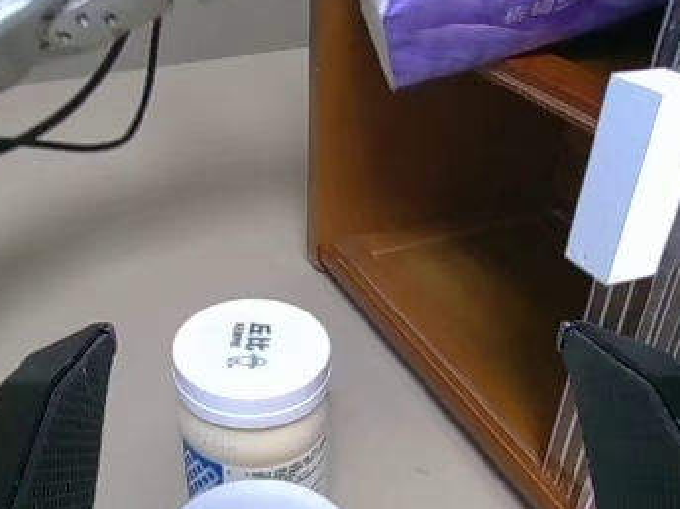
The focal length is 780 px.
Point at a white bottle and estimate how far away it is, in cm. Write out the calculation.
Pixel: (252, 360)
Edges: (180, 399), (327, 394)
Size in pixels = √((327 - 180)² + (399 - 394)²) = 147 px
True size ≈ 4.8 cm
Distance = focal length · true size / size in pixels = 780 · 4.8 / 147 = 25.5 cm
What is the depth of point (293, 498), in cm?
20.7
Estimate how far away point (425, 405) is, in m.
0.361
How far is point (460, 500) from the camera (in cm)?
31.7
